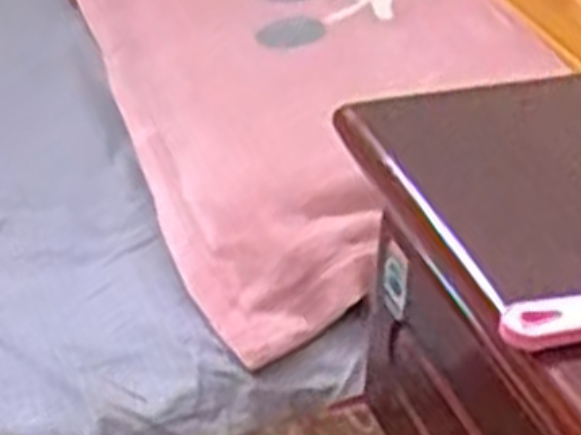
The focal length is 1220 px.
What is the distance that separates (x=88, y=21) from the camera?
1421 mm

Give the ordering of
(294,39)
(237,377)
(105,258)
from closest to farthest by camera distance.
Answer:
(237,377)
(105,258)
(294,39)

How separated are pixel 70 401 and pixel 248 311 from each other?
0.155 m

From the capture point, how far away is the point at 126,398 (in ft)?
3.088

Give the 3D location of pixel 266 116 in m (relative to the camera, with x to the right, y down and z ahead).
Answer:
(-0.022, -0.094, 1.136)

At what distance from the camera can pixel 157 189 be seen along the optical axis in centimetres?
116.8

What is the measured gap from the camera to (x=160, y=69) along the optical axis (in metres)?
1.315

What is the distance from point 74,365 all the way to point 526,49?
22.47 inches

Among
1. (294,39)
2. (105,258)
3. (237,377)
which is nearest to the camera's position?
(237,377)

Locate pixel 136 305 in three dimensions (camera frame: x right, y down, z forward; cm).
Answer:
(-12.7, 7.3, 101.4)

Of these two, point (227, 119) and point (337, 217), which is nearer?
point (337, 217)

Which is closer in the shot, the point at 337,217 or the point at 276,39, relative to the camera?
the point at 337,217

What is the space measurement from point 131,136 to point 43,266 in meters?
0.219

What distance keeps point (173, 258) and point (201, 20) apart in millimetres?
381

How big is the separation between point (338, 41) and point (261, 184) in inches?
11.15

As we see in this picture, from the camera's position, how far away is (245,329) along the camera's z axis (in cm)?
97.1

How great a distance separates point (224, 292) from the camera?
38.93 inches

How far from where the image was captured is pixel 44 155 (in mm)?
1237

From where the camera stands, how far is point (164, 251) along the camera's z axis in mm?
1098

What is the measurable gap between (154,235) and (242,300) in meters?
0.184

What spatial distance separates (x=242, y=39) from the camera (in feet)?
4.266

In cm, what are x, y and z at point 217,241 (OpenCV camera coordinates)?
(-6.0, 2.0, 102.2)

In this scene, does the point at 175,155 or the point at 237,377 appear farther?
the point at 175,155
